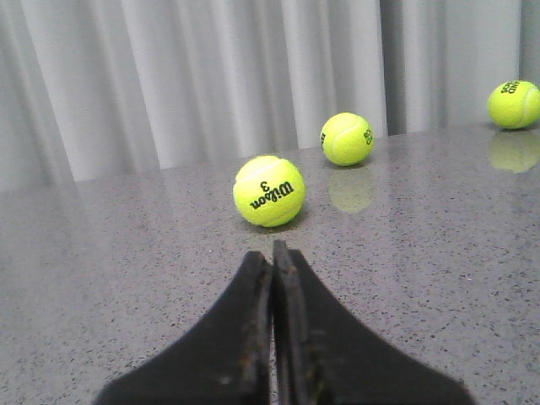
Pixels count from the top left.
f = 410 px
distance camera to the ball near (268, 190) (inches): 14.4
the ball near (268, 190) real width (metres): 0.067
